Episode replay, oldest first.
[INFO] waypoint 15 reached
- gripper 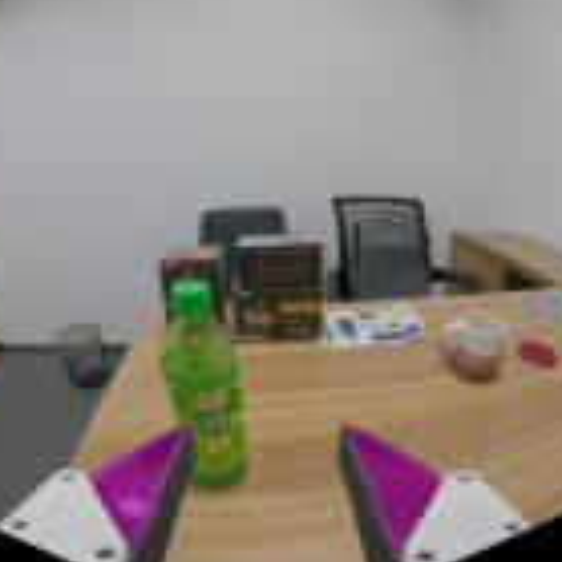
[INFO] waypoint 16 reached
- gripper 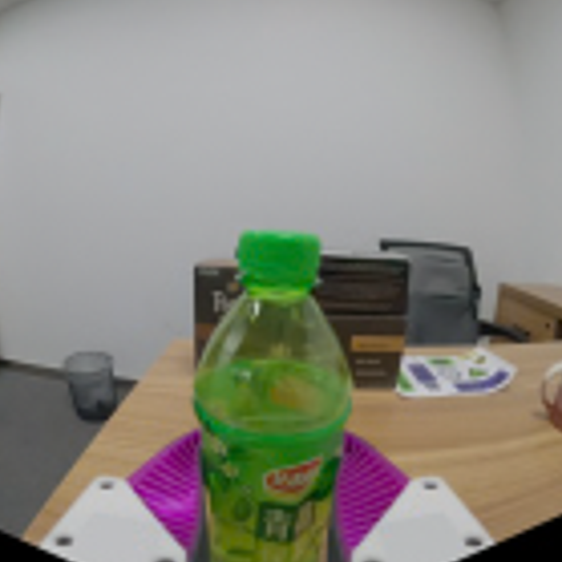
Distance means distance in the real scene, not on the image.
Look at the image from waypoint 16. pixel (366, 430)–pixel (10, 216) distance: 2.22 meters
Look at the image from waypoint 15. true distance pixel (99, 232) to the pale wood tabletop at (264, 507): 1.83 meters
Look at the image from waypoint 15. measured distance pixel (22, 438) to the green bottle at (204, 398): 1.74 meters
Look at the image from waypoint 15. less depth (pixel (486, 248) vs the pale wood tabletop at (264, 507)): the pale wood tabletop at (264, 507)
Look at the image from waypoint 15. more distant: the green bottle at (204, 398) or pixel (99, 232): pixel (99, 232)
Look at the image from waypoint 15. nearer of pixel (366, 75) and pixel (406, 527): pixel (406, 527)
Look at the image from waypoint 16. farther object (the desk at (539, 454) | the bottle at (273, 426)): the desk
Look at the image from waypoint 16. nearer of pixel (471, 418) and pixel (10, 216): pixel (471, 418)
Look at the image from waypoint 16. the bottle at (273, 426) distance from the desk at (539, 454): 0.34 meters
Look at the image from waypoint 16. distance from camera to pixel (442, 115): 1.55 meters
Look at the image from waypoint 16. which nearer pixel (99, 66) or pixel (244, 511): pixel (244, 511)
